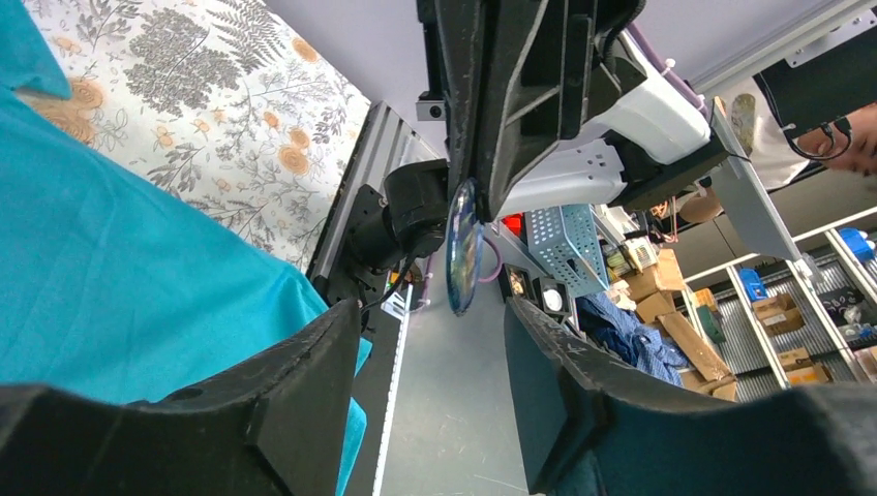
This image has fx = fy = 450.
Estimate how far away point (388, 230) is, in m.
0.495
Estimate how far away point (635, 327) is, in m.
1.305
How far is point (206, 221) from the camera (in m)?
0.397
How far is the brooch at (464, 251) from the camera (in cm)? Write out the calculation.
Actual size ~ 4.0 cm
Edge pixels: (464, 181), (464, 314)
Size in the image = 314 - 181 = 133 px
Distance from the camera = focal length * actual size / size in the image = 450 * 4.0 / 133 = 13.5 cm
